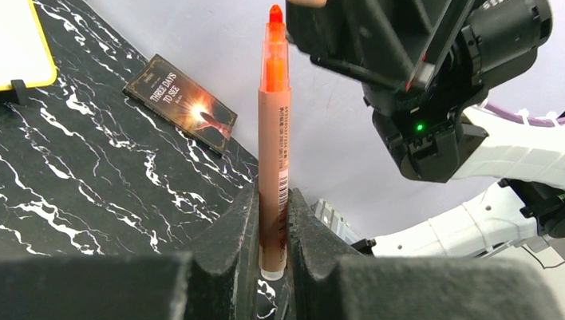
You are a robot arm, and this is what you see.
Is the distance from the camera to the surface at 84,70 greater than the distance to the surface at 286,201? Reply YES or NO.
YES
Which lies at a shorter distance from the camera: the orange-red pen at pixel 274,142 or the surface at 60,207?
the orange-red pen at pixel 274,142
How far into the scene is the surface at 110,232, counting from the camera?
401 mm
Tell me which of the surface at 30,72 and the surface at 1,177 sits nearer to the lens.
the surface at 1,177
Where along the depth axis is the surface at 495,17, counting from the camera?
215 mm
How far off is the orange-red pen at pixel 274,142 from the surface at 495,17?
190 mm
